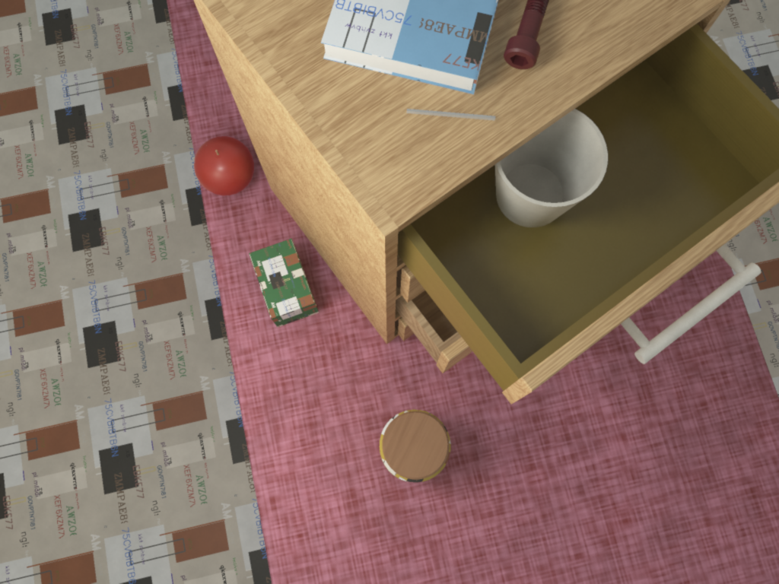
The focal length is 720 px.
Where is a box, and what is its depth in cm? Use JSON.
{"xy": [283, 283], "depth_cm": 88.9}
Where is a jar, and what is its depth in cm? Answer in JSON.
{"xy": [414, 445], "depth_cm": 78.7}
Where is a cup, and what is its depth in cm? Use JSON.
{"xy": [551, 171], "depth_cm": 62.9}
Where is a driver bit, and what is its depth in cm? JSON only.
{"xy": [450, 114], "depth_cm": 53.4}
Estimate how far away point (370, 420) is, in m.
0.901
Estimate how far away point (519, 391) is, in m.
0.532
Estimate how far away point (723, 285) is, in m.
0.562
